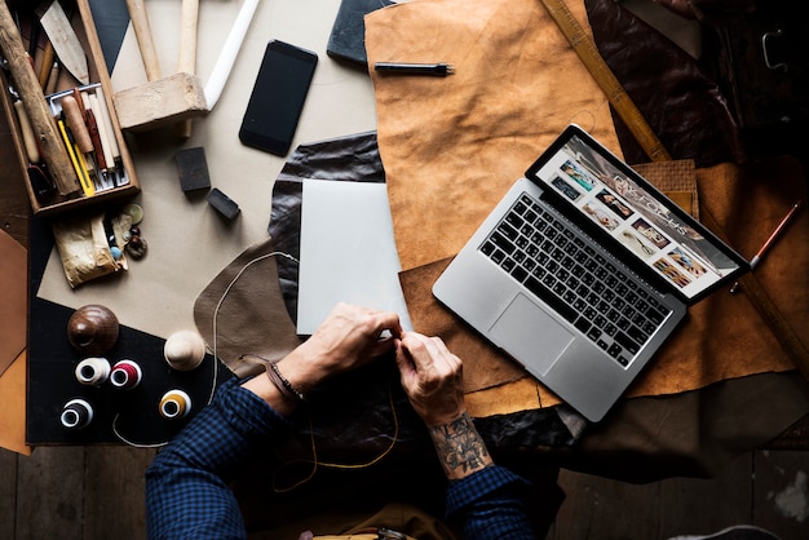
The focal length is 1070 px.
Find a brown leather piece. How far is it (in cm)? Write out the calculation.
Location: (246, 311)
Endpoints: (243, 376), (251, 246)
Span in the image = sqrt((251 - 243)^2 + (376 - 246)^2) = 130 px
Physical span: about 17.8 cm
Distance from the camera = focal length * physical span / span in the image = 1070 * 17.8 / 130 = 146.5 cm
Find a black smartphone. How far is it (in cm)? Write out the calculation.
Location: (278, 97)
Endpoints: (261, 149), (295, 45)
Span in the image = sqrt((295 - 261)^2 + (149 - 45)^2) = 109 px
Physical span: about 15.0 cm
Distance from the camera = focal length * physical span / span in the image = 1070 * 15.0 / 109 = 147.2 cm
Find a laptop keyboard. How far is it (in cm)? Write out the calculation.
Location: (574, 279)
Endpoints: (502, 220), (648, 339)
Span in the image = sqrt((648 - 502)^2 + (339 - 220)^2) = 188 px
Physical span: about 25.0 cm
Distance from the camera = focal length * physical span / span in the image = 1070 * 25.0 / 188 = 142.3 cm
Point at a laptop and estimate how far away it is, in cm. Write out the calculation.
Location: (583, 273)
Endpoints: (456, 314), (704, 229)
Span in the image = sqrt((704 - 456)^2 + (314 - 229)^2) = 262 px
Physical span: about 34.6 cm
Distance from the camera = focal length * physical span / span in the image = 1070 * 34.6 / 262 = 141.3 cm
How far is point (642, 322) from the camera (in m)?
1.40
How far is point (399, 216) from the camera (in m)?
1.44
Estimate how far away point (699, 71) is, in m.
1.43
